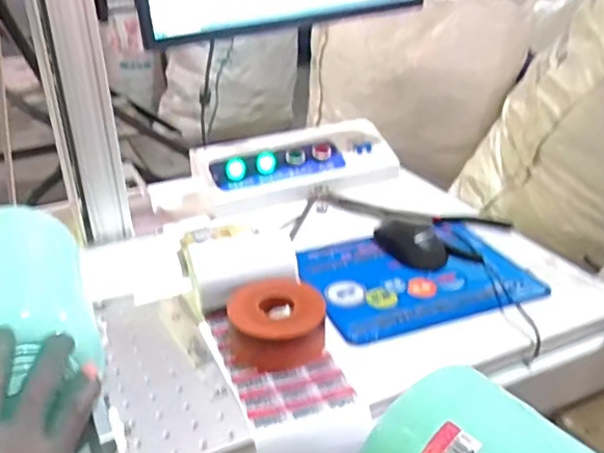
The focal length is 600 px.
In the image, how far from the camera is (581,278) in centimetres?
73.7

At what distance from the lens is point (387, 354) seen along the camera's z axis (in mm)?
625

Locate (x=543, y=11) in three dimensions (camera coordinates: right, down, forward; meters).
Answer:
(0.500, -0.446, 1.280)

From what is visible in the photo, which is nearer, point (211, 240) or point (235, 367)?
point (235, 367)

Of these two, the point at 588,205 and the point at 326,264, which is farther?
the point at 588,205

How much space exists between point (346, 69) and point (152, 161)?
1.140 metres

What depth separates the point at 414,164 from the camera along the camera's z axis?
153.4 cm

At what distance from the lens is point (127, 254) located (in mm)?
793

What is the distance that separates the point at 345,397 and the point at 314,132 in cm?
55.1

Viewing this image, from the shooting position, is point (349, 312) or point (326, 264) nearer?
point (349, 312)

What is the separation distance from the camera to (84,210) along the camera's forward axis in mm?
788

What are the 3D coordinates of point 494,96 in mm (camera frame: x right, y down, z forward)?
(422, -287, 1349)

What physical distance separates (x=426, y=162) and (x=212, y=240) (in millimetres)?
883

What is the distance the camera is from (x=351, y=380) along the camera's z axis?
58.3cm

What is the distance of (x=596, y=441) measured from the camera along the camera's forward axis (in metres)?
0.656

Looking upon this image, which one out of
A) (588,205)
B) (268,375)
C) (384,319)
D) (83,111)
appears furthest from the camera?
(588,205)

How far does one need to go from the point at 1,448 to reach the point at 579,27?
1083 millimetres

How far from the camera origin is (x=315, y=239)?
0.844 metres

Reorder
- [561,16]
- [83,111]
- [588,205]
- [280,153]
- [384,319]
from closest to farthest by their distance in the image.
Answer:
[384,319] → [83,111] → [280,153] → [588,205] → [561,16]

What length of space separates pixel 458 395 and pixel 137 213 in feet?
1.968

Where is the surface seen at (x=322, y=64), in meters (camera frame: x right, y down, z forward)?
(0.052, -0.406, 1.519)

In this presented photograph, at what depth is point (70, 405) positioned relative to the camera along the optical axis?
1.298ft

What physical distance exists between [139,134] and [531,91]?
1537 millimetres
